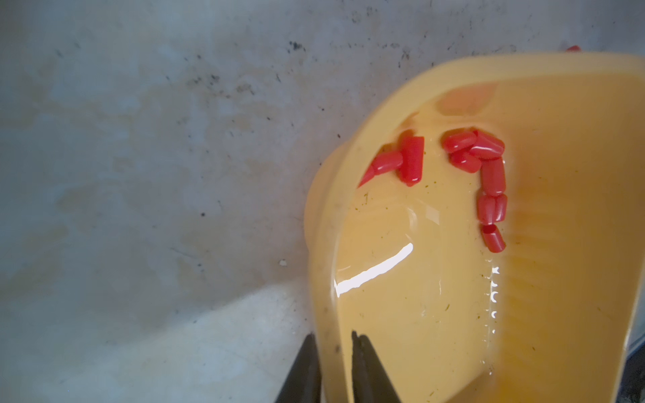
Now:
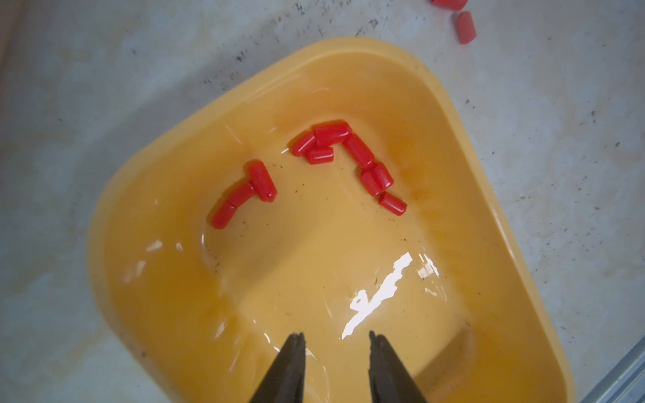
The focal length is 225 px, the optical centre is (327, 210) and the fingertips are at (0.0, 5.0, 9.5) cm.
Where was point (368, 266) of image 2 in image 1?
[445, 290]
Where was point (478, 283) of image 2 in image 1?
[539, 338]
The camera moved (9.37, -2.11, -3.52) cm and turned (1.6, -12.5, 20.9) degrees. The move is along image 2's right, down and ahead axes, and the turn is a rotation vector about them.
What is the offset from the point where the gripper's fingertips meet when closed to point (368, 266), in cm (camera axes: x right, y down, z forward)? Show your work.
Same point in image 1: (445, 290)
Lens distortion: small
Without the rotation = (445, 290) rotated by (-1.6, 12.5, -20.9) degrees = (545, 245)
Shift in x = 545 - 368 = 177 px
Pixels from centre = 545 - 327 = 218 px
Depth = (focal length * move right - pixels from centre * move ahead) / shift = (225 * 9.37 - 218 * (-3.52)) / 177 = (2108.25 - (-767.36)) / 177 = 2875.61 / 177 = 16.2 cm
Right of the camera ~ 2.9 cm
Down from the camera ~ 3.8 cm
From the fingertips = (right, down, depth) - fingertips = (2.9, 3.8, 16.2) - (0.0, 5.0, 9.5) = (2.9, -1.2, 6.7) cm
Is that point where the fingertips would close? no
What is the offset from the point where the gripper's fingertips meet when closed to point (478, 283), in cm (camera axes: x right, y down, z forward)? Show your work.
Same point in image 1: (539, 338)
Lens distortion: small
Without the rotation = (539, 338) rotated by (-1.6, 12.5, -20.9) degrees = (713, 265)
Shift in x = 713 - 478 = 235 px
Pixels from centre = 713 - 327 = 386 px
Depth = (focal length * move right - pixels from centre * move ahead) / shift = (225 * 9.37 - 386 * (-3.52)) / 235 = (2108.25 - (-1358.72)) / 235 = 3466.97 / 235 = 14.8 cm
Right of the camera ~ 9.9 cm
Down from the camera ~ 4.5 cm
From the fingertips = (right, down, depth) - fingertips = (9.9, 4.5, 14.8) - (0.0, 5.0, 9.5) = (9.9, -0.5, 5.3) cm
Is that point where the fingertips would close? no
